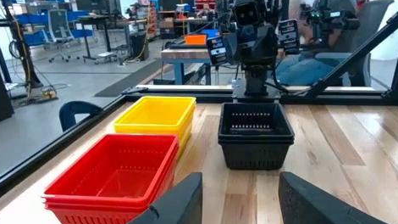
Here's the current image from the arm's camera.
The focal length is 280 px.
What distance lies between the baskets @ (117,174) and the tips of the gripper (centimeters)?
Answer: Something like 34.1 cm.
